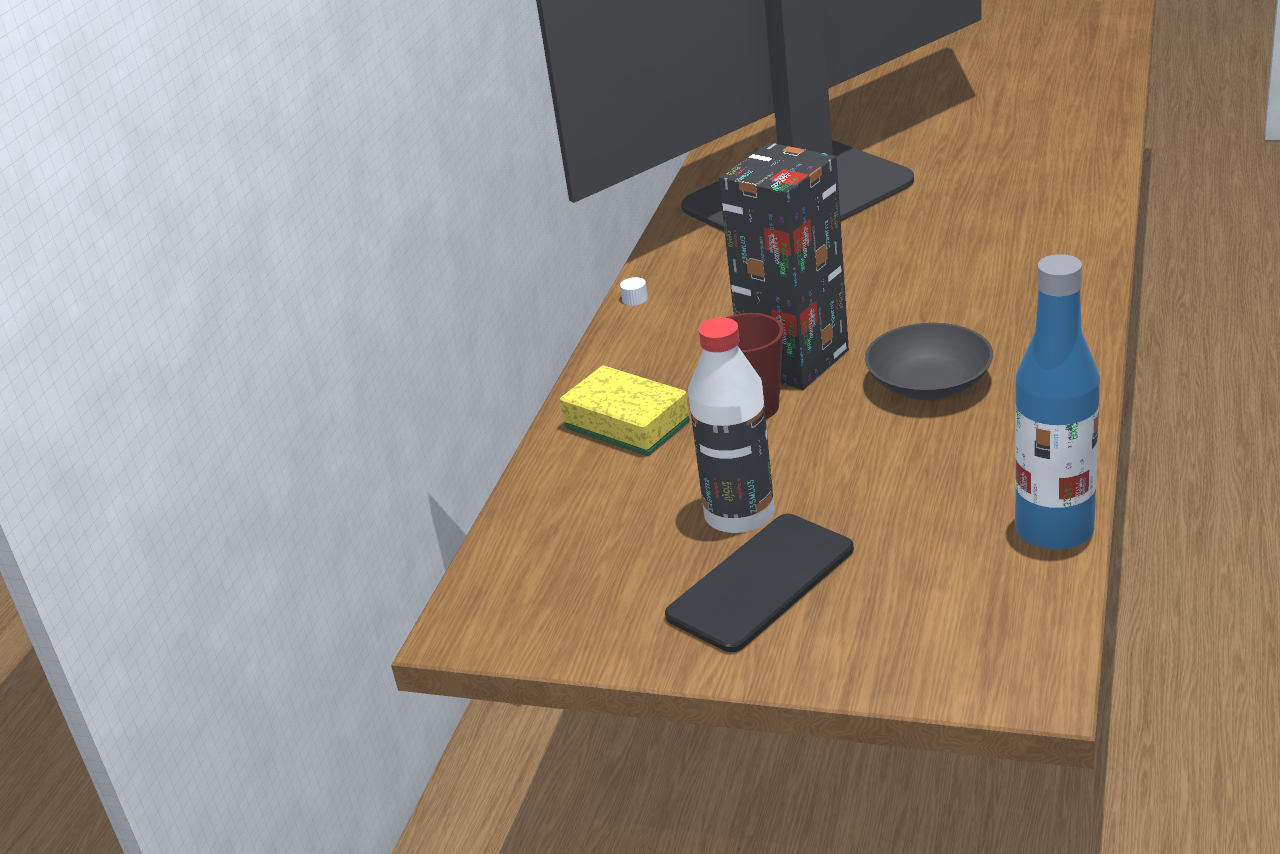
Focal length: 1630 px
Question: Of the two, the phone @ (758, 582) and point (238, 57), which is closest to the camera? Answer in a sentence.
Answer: The phone @ (758, 582) is nearer.

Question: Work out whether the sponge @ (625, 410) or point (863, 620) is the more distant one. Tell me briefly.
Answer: Probably the sponge @ (625, 410).

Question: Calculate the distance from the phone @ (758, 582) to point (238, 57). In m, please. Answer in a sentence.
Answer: I'd say 0.72 meters.

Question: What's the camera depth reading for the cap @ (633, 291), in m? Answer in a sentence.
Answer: Its depth is about 1.64 meters.

